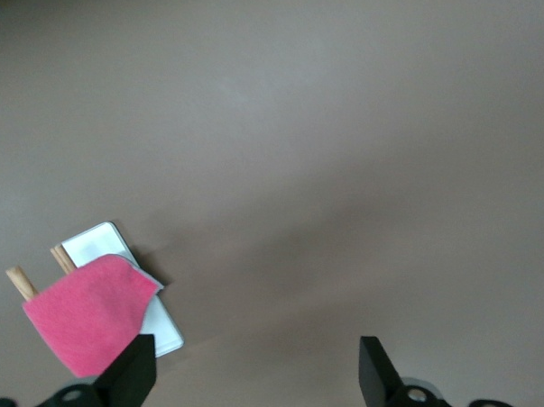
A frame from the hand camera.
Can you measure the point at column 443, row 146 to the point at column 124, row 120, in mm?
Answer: 468
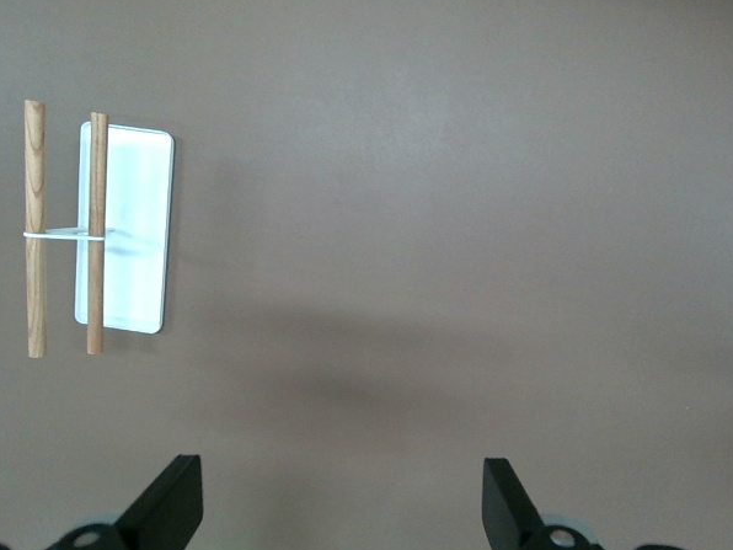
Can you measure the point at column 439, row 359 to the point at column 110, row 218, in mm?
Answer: 428
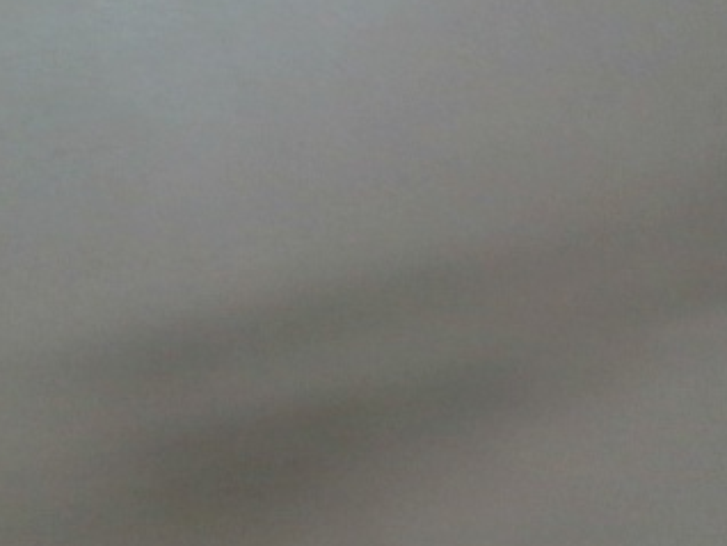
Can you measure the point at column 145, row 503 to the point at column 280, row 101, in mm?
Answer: 262
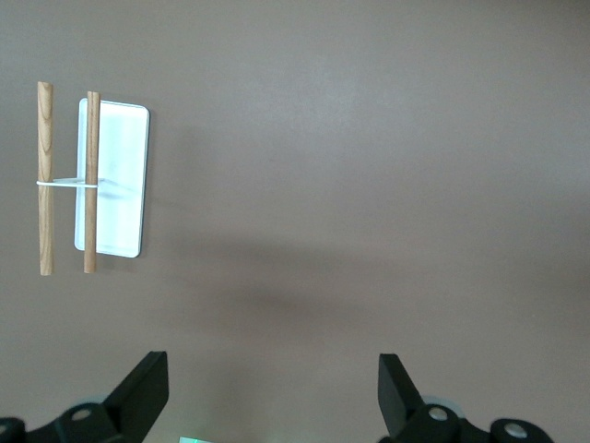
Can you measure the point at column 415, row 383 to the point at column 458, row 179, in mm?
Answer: 349
